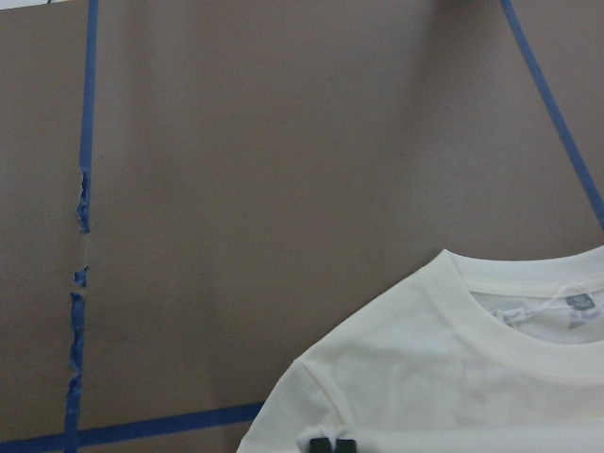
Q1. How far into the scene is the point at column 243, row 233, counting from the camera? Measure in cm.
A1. 33.5

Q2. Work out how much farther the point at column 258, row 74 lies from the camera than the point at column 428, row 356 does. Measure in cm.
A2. 9.9

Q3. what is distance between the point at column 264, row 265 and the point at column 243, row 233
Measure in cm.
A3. 3.1

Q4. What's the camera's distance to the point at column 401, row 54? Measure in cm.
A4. 39.7

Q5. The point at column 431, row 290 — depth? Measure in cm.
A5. 31.0

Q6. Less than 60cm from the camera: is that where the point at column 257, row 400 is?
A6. Yes.

